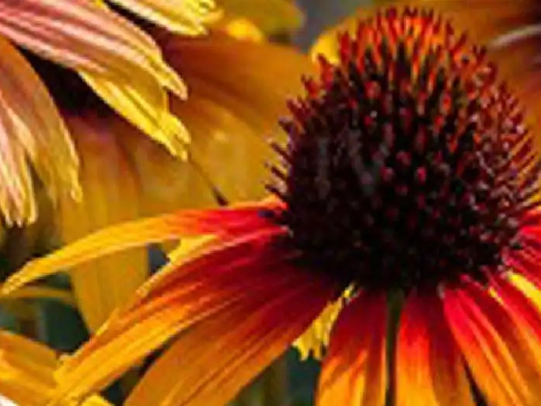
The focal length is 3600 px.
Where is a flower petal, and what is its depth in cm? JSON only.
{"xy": [352, 395], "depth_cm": 42.4}
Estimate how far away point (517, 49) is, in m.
0.619
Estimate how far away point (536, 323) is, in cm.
44.0
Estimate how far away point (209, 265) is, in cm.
44.8
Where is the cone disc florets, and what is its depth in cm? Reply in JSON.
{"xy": [405, 159], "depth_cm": 45.5}
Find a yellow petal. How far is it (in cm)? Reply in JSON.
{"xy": [434, 403], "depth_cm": 42.1}
